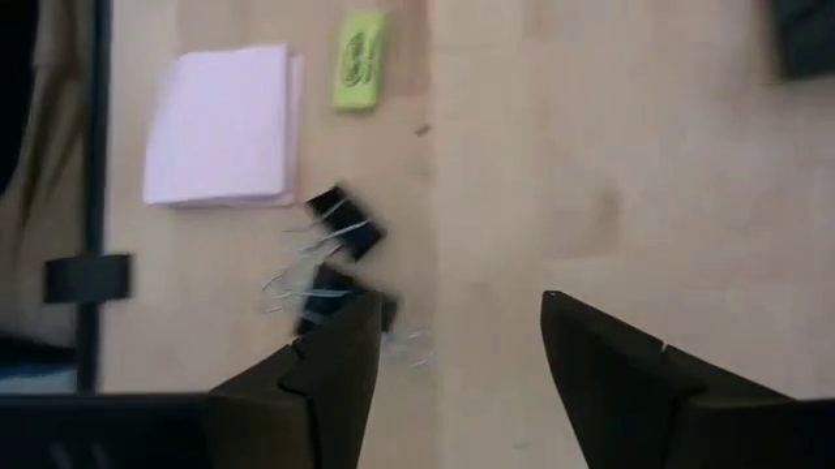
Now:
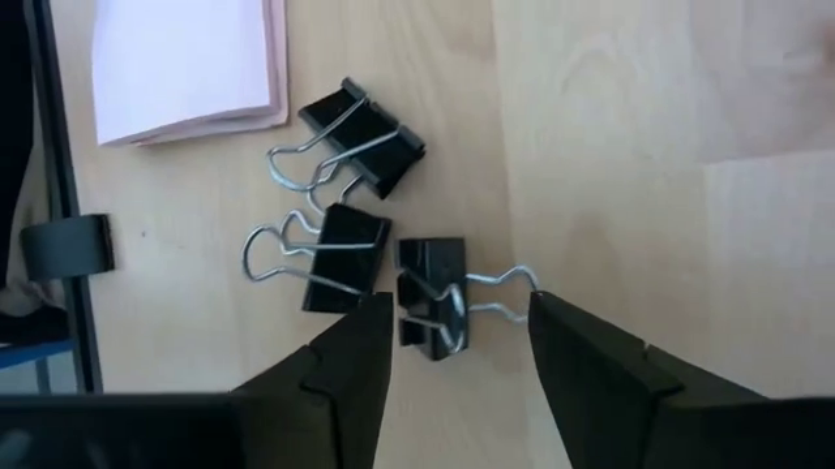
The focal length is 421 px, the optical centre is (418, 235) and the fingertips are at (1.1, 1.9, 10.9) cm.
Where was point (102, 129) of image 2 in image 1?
[148, 193]
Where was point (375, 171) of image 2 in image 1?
[352, 245]
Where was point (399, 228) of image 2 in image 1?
[363, 283]
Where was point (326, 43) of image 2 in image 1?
[325, 156]
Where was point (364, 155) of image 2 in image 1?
[346, 234]
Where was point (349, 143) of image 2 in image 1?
[336, 226]
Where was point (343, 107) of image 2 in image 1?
[334, 201]
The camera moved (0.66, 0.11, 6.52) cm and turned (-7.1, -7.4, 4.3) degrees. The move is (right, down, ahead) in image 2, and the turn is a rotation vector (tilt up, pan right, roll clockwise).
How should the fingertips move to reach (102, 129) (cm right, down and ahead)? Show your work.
In image 1: (148, 193)
Lens distortion: small
Without the rotation = (148, 193) rotated by (7.1, 7.4, -4.3) degrees = (211, 162)
Shift in x = 211 − 102 = 109 px
Pixels from centre = 211 − 418 = -207 px
Depth = (focal length × move right − pixels from centre × move ahead) ÷ shift = (421 × 0.66 − (-207) × 6.52) ÷ 109 = (277.86 − (-1349.64)) ÷ 109 = 1627.5 ÷ 109 = 14.9 cm
Right of the camera = (x − centre x) × depth ÷ focal length = (102 − 418) × 14.9 ÷ 421 = -11.2 cm
Down from the camera = (y − centre y) × depth ÷ focal length = (129 − 235) × 14.9 ÷ 421 = -3.8 cm
From the fingertips = (right, down, depth) − fingertips = (-11.2, -3.8, 14.9) − (1.1, 1.9, 10.9) = (-12.3, -5.7, 4.0) cm
If I closed now, would that point be between the fingertips? no
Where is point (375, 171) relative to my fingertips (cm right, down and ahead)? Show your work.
In image 1: (352, 245)
Lens distortion: small
Without the rotation = (352, 245) rotated by (7.1, 7.4, -4.3) degrees = (406, 196)
Shift in x = 406 − 375 = 31 px
Pixels from centre = 406 − 418 = -12 px
Depth = (focal length × move right − pixels from centre × move ahead) ÷ shift = (421 × 0.66 − (-12) × 6.52) ÷ 31 = (277.86 − (-78.24)) ÷ 31 = 356.1 ÷ 31 = 11.5 cm
Right of the camera = (x − centre x) × depth ÷ focal length = (375 − 418) × 11.5 ÷ 421 = -1.2 cm
Down from the camera = (y − centre y) × depth ÷ focal length = (171 − 235) × 11.5 ÷ 421 = -1.7 cm
From the fingertips = (right, down, depth) − fingertips = (-1.2, -1.7, 11.5) − (1.1, 1.9, 10.9) = (-2.3, -3.6, 0.6) cm
If I closed now, would that point be between the fingertips? no
